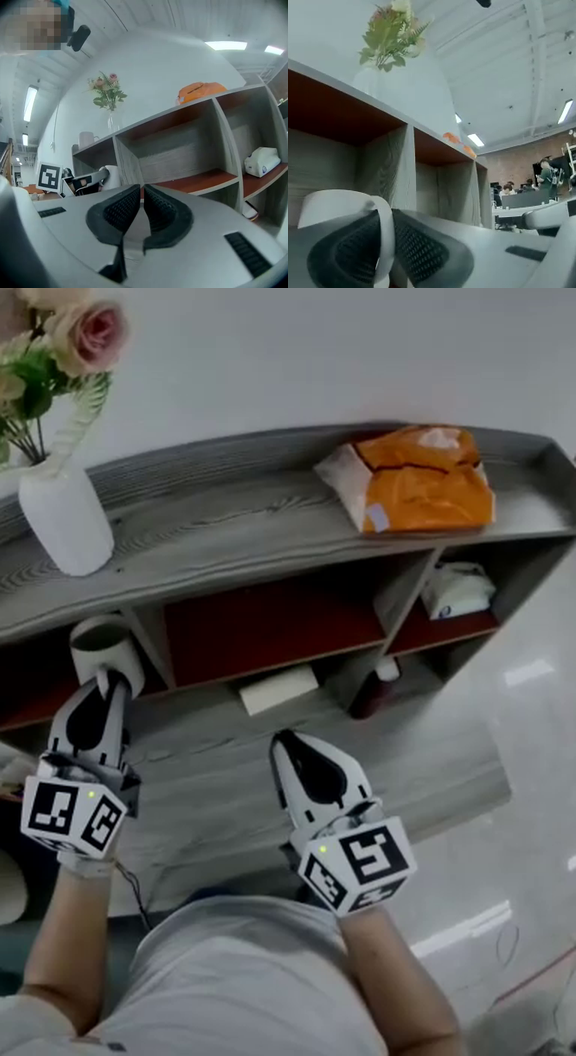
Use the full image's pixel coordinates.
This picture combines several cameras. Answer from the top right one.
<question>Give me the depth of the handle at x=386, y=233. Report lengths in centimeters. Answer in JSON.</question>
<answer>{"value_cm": 9.2}</answer>
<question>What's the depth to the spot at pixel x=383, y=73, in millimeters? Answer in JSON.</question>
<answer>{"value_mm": 365}</answer>
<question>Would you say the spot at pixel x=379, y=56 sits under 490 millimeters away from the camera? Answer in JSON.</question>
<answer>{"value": true}</answer>
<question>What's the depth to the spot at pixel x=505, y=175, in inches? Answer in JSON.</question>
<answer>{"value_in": 208.2}</answer>
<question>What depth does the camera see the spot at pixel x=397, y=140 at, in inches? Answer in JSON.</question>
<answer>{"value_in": 6.6}</answer>
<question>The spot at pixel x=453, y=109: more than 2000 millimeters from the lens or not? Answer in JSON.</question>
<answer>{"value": false}</answer>
